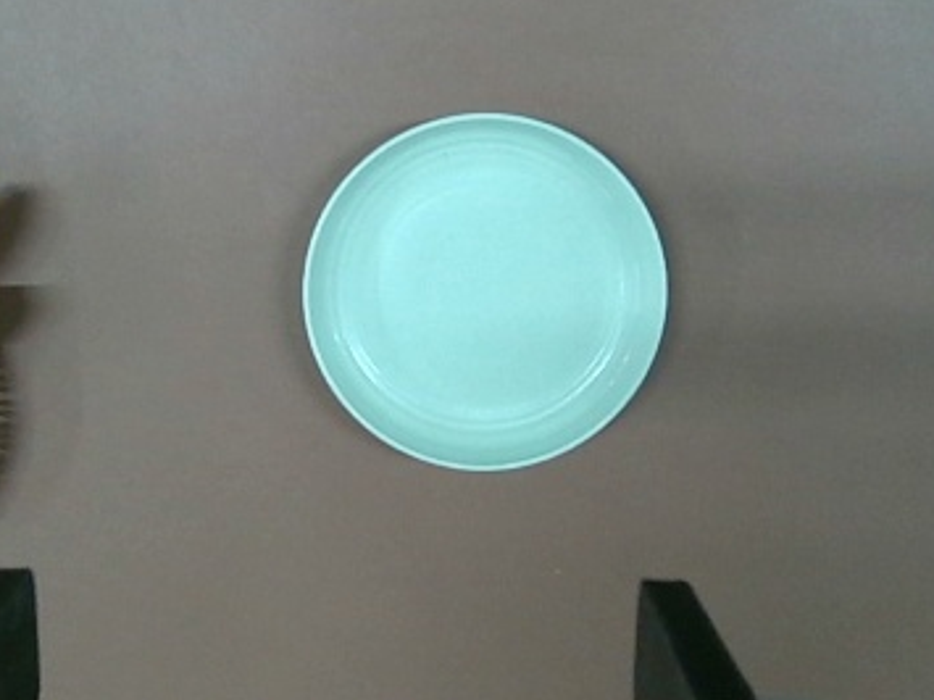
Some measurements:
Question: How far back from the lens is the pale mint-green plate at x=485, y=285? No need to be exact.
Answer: 579mm.

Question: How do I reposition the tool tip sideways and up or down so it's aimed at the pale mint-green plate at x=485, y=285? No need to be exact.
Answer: 56mm to the right / 6mm up.

